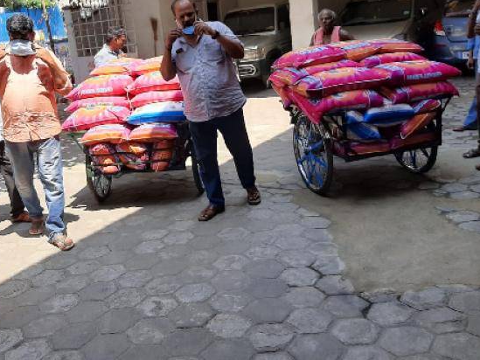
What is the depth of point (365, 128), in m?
4.023
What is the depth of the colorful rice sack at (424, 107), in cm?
407.8
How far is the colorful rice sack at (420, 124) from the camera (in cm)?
406.2
